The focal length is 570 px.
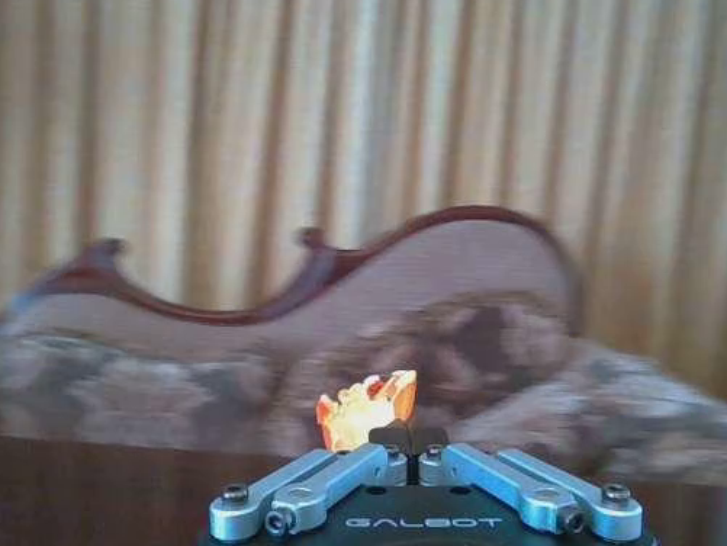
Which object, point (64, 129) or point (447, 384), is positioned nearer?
point (447, 384)

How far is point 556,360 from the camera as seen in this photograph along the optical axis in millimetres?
1386

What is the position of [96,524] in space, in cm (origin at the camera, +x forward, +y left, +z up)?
(34.8, 16.7, -15.8)

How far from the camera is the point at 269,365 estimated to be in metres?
1.477

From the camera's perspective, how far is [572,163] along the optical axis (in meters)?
2.188

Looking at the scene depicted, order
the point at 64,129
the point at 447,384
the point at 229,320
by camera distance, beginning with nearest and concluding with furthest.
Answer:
1. the point at 447,384
2. the point at 229,320
3. the point at 64,129

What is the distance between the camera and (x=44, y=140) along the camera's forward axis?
83.06 inches

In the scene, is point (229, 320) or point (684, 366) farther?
point (684, 366)

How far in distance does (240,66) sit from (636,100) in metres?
1.503

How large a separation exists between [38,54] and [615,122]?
7.022ft

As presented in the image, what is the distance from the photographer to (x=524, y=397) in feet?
4.004

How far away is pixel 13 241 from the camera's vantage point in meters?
2.145

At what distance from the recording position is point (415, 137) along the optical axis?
2.167 m

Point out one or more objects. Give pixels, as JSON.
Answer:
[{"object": "crumpled orange scrap", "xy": [366, 410]}]

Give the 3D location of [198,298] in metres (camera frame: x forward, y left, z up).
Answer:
(2.193, 0.633, -0.100)

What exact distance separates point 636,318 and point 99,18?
7.600 feet

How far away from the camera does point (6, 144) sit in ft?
6.909

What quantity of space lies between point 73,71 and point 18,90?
0.682 ft
